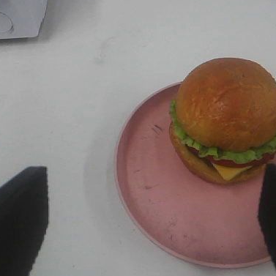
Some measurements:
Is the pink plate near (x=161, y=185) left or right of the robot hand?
right
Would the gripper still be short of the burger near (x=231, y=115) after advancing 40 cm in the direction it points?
no
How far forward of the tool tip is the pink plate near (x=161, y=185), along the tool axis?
20.8 cm
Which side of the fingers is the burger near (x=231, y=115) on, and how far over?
right: 6.8 cm
